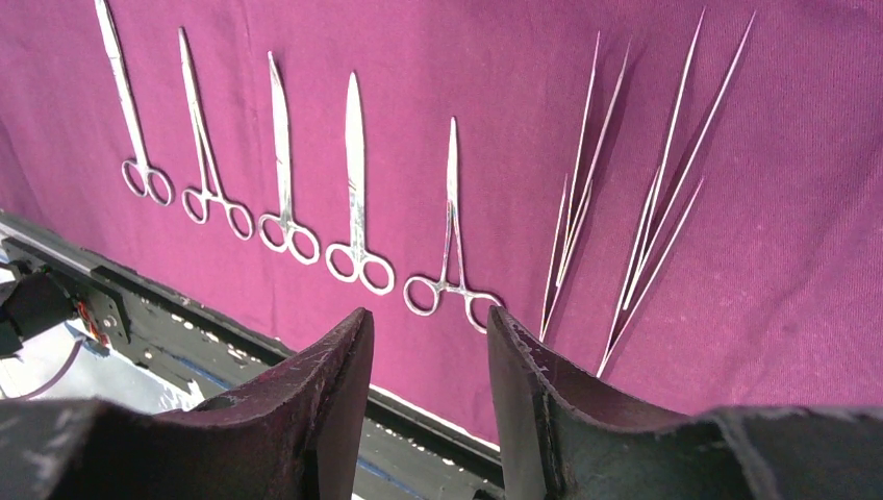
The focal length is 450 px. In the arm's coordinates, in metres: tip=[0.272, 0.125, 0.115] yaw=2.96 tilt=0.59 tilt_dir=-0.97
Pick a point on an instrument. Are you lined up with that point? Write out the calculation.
Instrument: pixel (439, 285)
Spot straight below the gripper: (516, 214)
Offset right in the image ≈ -0.044 m
Offset up in the image ≈ -0.054 m
Image right, in the arm's axes = (cos(yaw), sin(yaw)) = (cos(2.96), sin(2.96)) = (-0.984, 0.181)
Image up, in the arm's axes = (-sin(yaw), cos(yaw)) = (-0.181, -0.984)
Move = offset right × image right + offset up × image up = -0.044 × (-0.984, 0.181) + (-0.054) × (-0.181, -0.984) = (0.053, 0.045) m
New position = tip + move = (0.272, 0.125) + (0.053, 0.045) = (0.325, 0.170) m
Distance to move = √(0.053² + 0.045²) = 0.070 m
Lined up (within 0.02 m)? 0.070 ≥ 0.02, so no
